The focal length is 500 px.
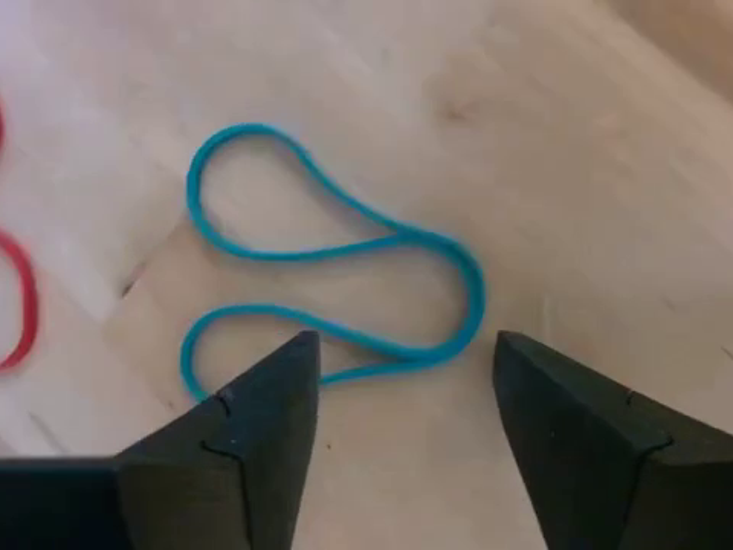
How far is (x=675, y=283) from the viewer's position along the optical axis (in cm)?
8.2

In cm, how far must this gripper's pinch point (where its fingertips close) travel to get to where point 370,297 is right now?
2.5

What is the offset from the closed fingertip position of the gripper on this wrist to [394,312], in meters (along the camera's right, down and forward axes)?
(-0.006, -0.011, -0.018)

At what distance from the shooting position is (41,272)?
0.104 metres

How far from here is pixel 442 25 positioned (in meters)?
0.084

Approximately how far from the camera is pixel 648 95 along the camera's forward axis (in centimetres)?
8.0

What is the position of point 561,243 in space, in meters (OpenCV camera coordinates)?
(0.033, -0.005, 0.085)

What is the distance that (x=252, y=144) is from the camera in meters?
0.093

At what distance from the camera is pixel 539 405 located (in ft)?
0.279

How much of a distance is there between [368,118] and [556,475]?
6.8 cm

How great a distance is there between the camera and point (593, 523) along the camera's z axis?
7.0 cm

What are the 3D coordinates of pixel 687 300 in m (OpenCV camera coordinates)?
(0.054, 0.004, 0.082)

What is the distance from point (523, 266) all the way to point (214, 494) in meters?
0.061

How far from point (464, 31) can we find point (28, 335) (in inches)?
4.21

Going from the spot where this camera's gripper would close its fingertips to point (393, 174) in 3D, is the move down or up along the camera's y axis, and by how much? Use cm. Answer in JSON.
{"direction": "up", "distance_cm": 3.6}

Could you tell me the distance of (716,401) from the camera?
0.083 metres

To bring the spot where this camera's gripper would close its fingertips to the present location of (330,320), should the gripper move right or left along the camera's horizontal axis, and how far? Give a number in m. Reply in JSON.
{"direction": "left", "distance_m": 0.018}

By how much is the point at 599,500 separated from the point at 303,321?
0.056 m

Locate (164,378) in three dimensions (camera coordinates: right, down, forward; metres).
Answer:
(-0.041, 0.021, 0.102)

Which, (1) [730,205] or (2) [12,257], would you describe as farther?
(2) [12,257]

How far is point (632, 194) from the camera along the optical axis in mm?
82
